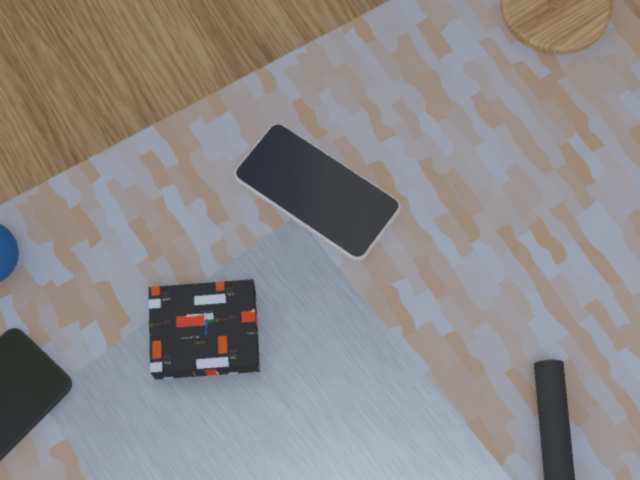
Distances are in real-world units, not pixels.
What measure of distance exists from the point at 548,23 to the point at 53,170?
96.4 centimetres

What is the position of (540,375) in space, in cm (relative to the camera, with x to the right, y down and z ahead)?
(18.2, 11.2, 87.9)

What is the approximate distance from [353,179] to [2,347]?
338 millimetres

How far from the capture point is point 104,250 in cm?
94.5

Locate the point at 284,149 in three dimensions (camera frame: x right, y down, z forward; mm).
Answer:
(-32, -82, 967)

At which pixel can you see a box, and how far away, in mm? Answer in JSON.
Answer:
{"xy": [203, 329], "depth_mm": 888}

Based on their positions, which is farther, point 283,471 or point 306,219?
point 306,219

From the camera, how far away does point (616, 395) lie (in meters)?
0.89

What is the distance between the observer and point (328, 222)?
3.090 feet

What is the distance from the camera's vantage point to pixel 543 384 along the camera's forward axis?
874 mm

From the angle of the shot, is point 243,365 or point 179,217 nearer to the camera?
point 243,365

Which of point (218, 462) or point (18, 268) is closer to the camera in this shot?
point (218, 462)

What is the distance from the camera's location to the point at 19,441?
88.4 centimetres

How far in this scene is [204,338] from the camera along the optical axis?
0.89 m

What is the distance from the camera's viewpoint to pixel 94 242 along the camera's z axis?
0.95 m

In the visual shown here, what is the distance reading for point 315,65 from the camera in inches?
39.60

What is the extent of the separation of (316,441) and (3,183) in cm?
99.9

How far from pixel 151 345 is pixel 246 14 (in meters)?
1.04
